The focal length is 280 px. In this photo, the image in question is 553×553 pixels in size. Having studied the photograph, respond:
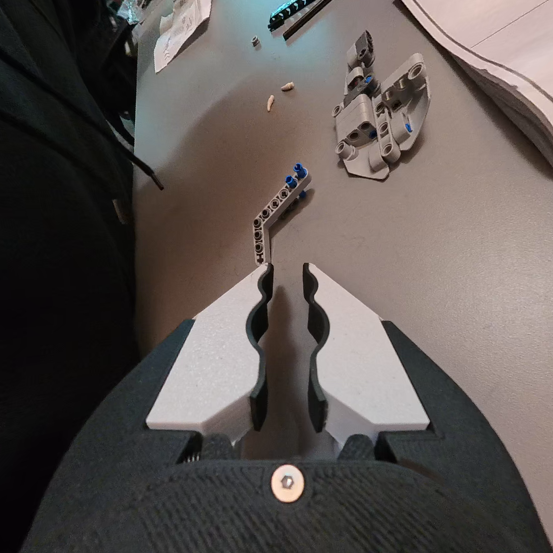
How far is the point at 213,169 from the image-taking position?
0.254 meters

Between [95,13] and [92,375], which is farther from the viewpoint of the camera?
[95,13]

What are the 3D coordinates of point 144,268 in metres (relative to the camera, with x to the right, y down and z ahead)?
(-0.120, -0.006, 0.258)

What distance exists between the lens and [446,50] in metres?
0.165

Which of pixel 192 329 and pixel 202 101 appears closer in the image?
pixel 192 329

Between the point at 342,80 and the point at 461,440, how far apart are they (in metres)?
0.229

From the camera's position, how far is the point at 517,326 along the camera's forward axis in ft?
0.334

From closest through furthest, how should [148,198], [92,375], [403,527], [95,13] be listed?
[403,527]
[92,375]
[148,198]
[95,13]

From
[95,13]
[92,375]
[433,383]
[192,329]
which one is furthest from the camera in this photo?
[95,13]

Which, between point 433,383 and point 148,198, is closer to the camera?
point 433,383

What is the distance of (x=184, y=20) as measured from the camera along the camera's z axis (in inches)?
15.56

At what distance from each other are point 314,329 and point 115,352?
0.576ft

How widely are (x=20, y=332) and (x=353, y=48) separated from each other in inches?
10.42

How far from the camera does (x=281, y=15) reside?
0.271 metres

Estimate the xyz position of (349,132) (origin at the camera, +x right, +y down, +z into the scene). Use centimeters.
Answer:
(4.3, -8.4, 16.6)

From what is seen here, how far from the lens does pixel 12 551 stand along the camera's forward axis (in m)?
0.161

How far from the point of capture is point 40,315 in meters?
0.172

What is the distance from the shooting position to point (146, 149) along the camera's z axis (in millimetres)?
344

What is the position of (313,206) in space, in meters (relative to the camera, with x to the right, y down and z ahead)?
(0.024, -0.044, 0.178)

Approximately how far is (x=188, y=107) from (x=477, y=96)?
0.285m

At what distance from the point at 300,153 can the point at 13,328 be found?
8.07 inches

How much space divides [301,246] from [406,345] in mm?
102

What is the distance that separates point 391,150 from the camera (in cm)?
14.7
